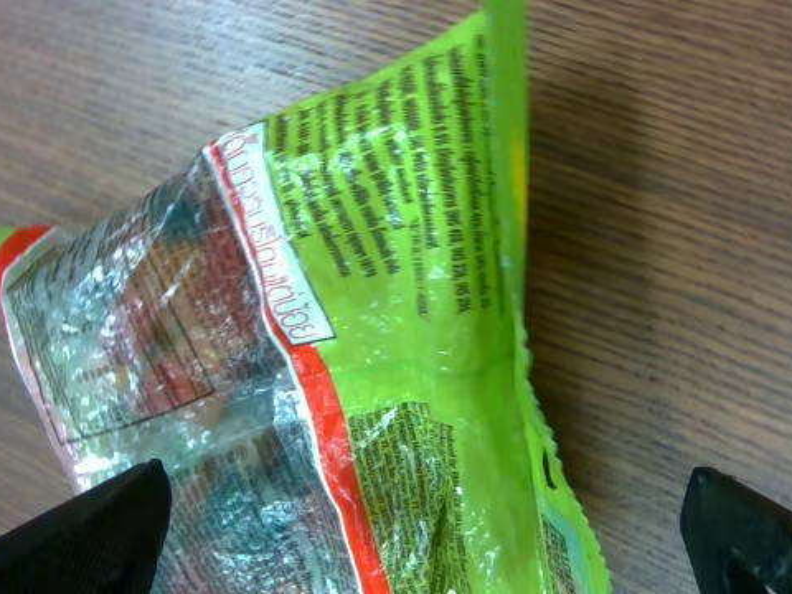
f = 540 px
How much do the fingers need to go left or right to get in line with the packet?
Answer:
left 1.6 inches
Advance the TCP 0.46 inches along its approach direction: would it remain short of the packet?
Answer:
yes
